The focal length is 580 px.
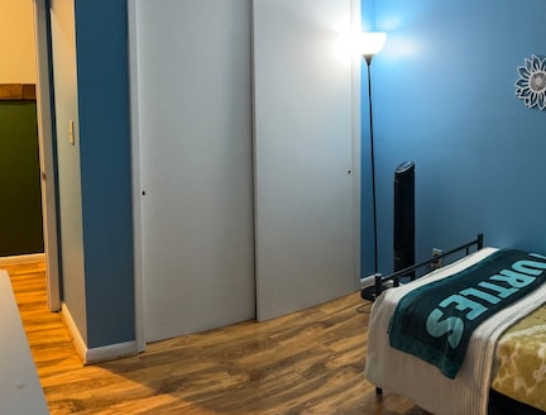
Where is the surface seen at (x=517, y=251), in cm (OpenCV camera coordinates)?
(140, 25, 334)

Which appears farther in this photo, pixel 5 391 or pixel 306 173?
pixel 306 173

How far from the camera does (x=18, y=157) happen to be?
5059 mm

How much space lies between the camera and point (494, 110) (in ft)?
11.3

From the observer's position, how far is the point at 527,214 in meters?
3.34

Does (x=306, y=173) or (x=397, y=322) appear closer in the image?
(x=397, y=322)

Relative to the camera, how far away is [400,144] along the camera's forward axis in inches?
158

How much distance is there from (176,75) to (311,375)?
70.6 inches

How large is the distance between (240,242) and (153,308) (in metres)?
0.66

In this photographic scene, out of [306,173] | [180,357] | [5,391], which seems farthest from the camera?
[306,173]

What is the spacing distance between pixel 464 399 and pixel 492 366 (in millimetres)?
185

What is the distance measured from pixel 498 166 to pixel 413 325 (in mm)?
1391

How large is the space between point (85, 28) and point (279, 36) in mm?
1192

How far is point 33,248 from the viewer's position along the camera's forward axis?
5248mm

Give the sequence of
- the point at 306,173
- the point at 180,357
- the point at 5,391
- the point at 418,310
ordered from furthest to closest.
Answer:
1. the point at 306,173
2. the point at 180,357
3. the point at 418,310
4. the point at 5,391

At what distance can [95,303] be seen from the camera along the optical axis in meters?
3.16

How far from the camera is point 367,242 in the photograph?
14.0 ft

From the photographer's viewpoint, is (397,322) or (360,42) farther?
(360,42)

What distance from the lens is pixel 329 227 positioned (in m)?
3.99

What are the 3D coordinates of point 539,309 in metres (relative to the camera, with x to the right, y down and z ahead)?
(1.18, 0.45, 2.59)

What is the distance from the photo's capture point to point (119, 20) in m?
3.03

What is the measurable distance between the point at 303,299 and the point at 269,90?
140 cm

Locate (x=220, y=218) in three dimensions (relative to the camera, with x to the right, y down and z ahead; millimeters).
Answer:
(-319, 65, 3538)
